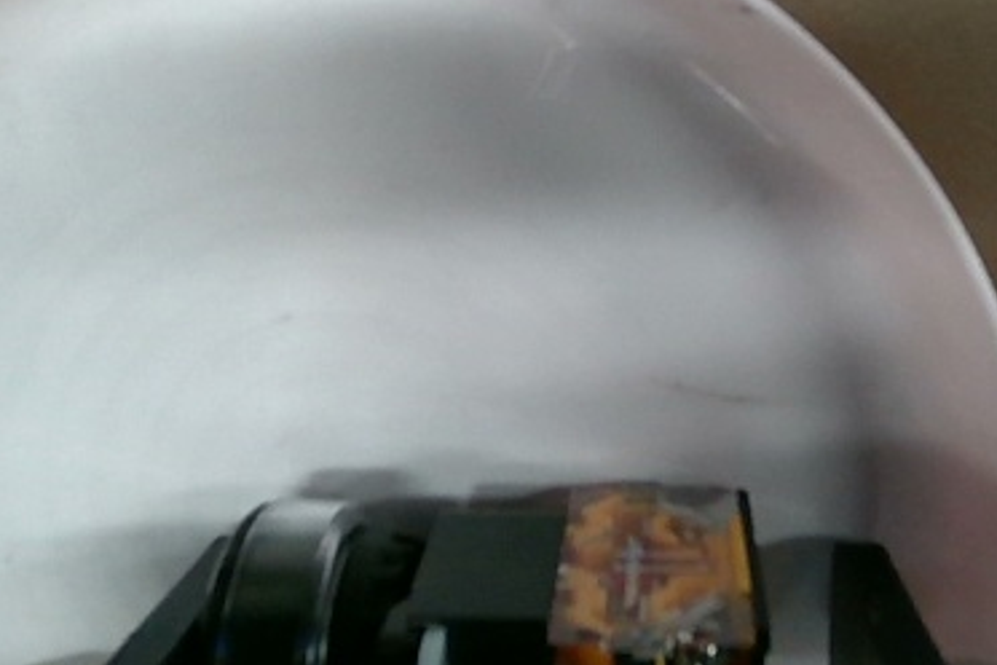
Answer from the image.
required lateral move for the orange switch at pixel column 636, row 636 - Right
